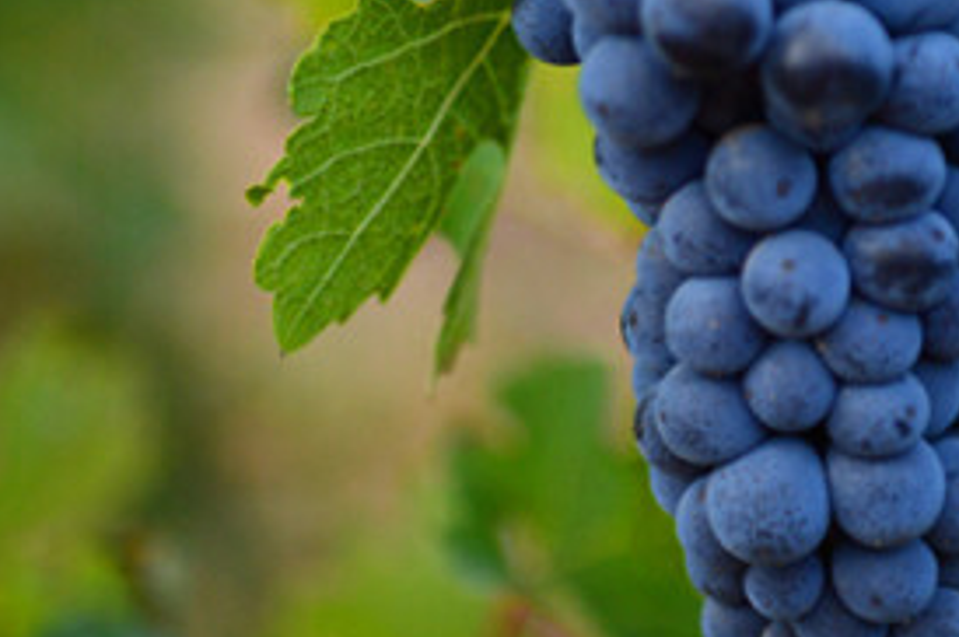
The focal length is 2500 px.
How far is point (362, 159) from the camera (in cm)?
28.2
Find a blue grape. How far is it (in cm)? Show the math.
Position in the image: (827, 71)
Edges: (806, 141), (848, 1)
Apparent size = sqrt((848 - 806)^2 + (141 - 1)^2) = 146 px
Actual size ≈ 1.4 cm
Distance = focal length * actual size / apparent size = 2500 * 1.4 / 146 = 24.0 cm
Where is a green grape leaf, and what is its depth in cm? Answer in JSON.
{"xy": [400, 117], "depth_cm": 28.4}
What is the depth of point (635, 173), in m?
0.260
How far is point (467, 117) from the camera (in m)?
0.293
